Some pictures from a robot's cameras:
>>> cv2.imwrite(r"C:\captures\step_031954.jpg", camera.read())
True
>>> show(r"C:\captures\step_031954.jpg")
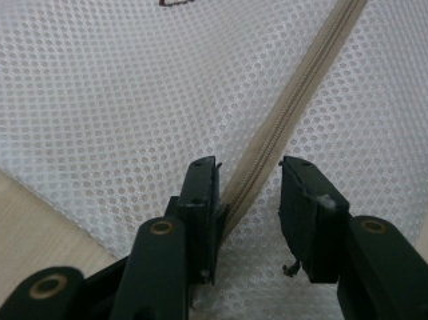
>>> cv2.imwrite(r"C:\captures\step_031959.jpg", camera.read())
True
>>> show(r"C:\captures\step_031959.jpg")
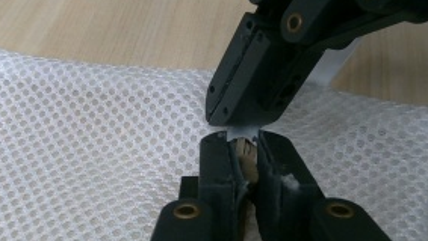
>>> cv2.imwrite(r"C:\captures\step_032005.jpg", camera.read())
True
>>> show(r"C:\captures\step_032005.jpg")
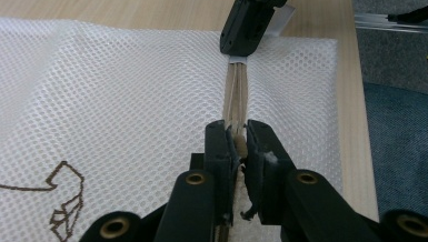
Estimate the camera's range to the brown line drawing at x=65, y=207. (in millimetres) Approx. 143 millimeters
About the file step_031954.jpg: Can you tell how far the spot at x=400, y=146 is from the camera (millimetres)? Approx. 137 millimeters
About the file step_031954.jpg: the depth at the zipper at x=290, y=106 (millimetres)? Approx. 133 millimeters
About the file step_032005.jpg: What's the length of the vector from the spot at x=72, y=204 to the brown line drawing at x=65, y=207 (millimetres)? Approx. 5 millimeters
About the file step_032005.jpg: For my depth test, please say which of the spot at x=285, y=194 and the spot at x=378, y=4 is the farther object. The spot at x=378, y=4
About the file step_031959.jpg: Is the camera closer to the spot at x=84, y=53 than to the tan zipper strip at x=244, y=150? No
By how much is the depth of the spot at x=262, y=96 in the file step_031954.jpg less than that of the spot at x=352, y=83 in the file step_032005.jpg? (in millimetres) 40 millimeters
